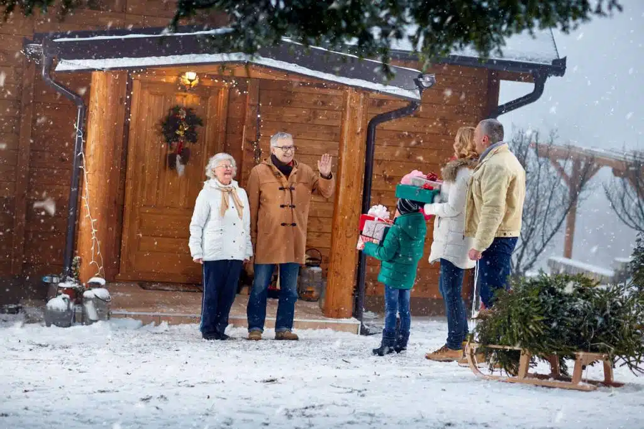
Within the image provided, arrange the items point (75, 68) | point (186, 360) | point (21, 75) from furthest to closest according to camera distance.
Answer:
point (21, 75)
point (75, 68)
point (186, 360)

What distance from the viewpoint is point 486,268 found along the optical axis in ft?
37.6

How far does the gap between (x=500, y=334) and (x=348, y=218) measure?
18.3ft

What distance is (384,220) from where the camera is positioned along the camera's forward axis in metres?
12.9

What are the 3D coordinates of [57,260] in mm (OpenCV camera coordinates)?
(-3091, 533, 18157)

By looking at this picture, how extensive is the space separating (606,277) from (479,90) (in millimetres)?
16521

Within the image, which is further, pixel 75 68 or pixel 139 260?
pixel 139 260

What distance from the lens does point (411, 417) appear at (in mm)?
8684

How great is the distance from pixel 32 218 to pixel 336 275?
13.6 ft

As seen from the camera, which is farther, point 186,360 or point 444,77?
point 444,77

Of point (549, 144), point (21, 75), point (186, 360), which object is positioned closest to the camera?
point (186, 360)

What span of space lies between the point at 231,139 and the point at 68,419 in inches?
430

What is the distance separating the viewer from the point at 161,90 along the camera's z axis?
1890 centimetres

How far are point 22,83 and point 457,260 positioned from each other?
7620 mm

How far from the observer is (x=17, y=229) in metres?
17.8

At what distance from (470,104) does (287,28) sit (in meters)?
11.3

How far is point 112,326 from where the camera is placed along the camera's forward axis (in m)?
14.4

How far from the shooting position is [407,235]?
12.4 metres

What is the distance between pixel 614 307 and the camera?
10.2m

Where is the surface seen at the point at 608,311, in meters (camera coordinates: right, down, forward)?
(1.85, 0.62, 10.02)

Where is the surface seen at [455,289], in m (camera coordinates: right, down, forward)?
(1.03, 0.58, 11.96)

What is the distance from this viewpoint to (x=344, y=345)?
14074mm
